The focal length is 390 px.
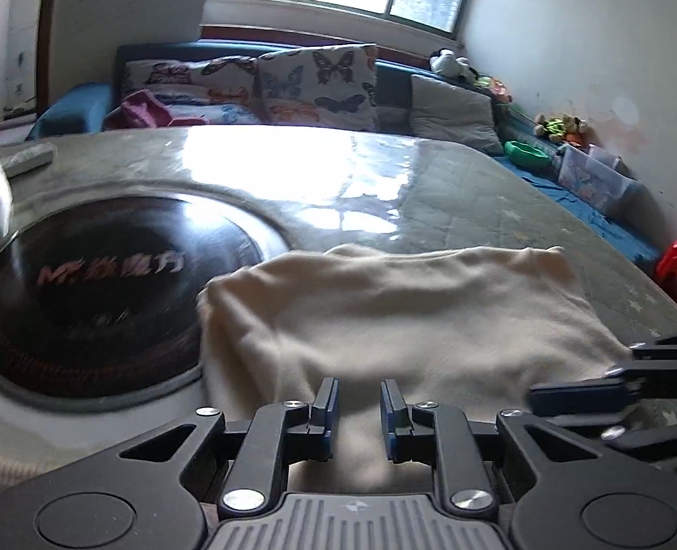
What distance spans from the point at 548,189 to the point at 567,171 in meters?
0.253

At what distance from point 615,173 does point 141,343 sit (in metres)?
2.161

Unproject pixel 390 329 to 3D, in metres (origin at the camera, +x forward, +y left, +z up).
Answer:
(0.212, -0.028, -0.030)

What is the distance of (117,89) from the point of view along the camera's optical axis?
1433 millimetres

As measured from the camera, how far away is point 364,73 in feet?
6.045

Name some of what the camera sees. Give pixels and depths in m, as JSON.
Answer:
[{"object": "dark round plate", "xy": [93, 286], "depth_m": 0.239}]

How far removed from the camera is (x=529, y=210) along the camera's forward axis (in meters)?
0.511

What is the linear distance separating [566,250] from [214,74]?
1.663 meters

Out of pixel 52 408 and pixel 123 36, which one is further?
pixel 123 36

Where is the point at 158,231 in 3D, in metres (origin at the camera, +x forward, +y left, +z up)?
(0.306, 0.152, 0.038)

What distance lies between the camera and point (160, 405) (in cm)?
18.1

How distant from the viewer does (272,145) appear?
513mm

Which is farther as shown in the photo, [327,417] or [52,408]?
[52,408]

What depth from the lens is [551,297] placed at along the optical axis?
0.832ft

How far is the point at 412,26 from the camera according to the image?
104.29 inches

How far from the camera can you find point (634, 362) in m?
0.150

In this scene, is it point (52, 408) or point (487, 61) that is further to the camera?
point (487, 61)

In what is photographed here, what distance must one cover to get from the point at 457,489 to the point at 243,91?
1.889 m
